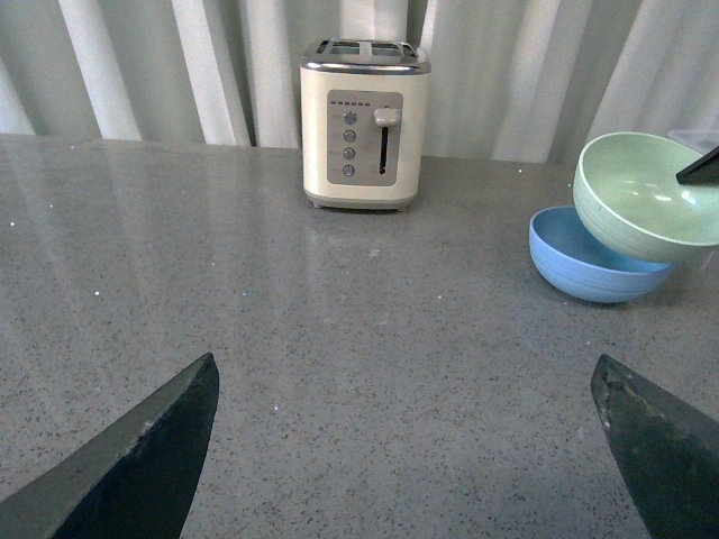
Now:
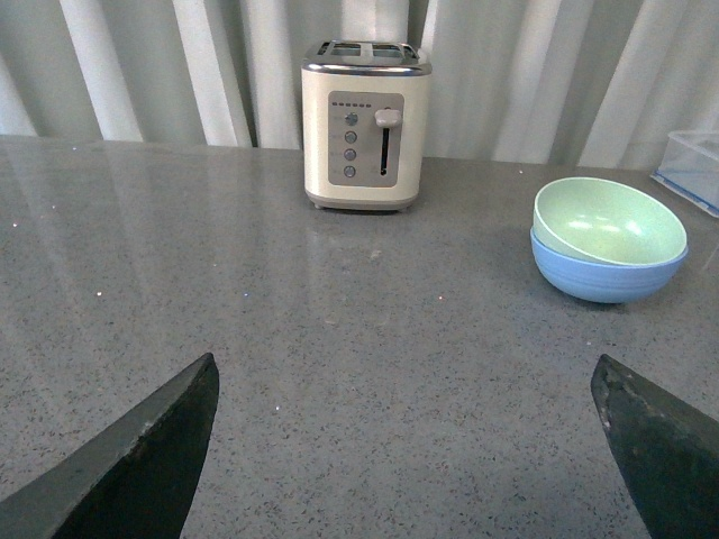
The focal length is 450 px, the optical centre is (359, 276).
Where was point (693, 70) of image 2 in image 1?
[692, 69]
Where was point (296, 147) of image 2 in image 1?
[294, 146]
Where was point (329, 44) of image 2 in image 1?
[328, 42]
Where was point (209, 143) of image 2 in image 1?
[207, 142]
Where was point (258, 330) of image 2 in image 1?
[257, 330]
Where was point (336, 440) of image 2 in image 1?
[335, 440]
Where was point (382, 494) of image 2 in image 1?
[381, 494]
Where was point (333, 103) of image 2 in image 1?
[331, 102]
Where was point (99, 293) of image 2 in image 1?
[97, 293]
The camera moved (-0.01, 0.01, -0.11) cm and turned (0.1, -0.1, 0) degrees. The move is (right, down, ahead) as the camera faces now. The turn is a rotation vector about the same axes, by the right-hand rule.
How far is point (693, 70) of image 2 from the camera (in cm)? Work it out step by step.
Same point in image 1: (692, 69)
Lens distortion: small
Without the rotation = (692, 69) rotated by (-0.1, 0.1, 0) degrees = (693, 70)
Shift in x = 693 − 693 = 0 px, too small to triangulate
Depth by eye ≈ 69.6 cm
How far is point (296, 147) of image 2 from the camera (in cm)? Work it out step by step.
Same point in image 1: (294, 146)
Lens distortion: small
Without the rotation = (294, 146) rotated by (-0.1, 0.1, 0) degrees = (295, 147)
Shift in x = 295 − 296 = -1 px, too small to triangulate
Depth by eye ≈ 79.4 cm
